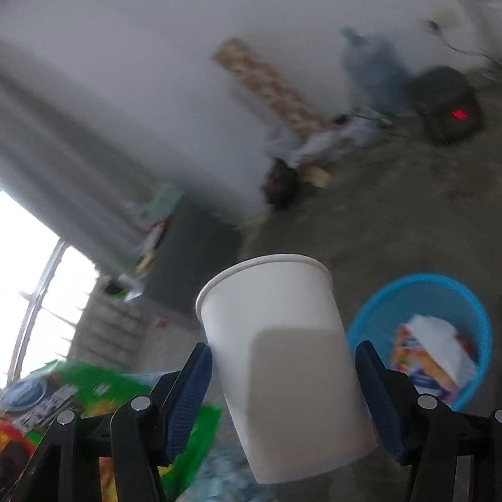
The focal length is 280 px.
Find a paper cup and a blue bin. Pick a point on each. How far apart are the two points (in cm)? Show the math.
Paper cup: at (279, 358), depth ≈ 9.5 cm
Blue bin: at (473, 308), depth ≈ 32.3 cm
Gap across the image ≈ 26.4 cm
Depth gap = 32.3 - 9.5 = 22.8 cm
Total distance = √(gap across the image² + depth gap²) = √(26.4² + 22.8²) = 34.9 cm
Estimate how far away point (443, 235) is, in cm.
64.8
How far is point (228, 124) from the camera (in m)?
1.336
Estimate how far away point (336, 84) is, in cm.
111.0
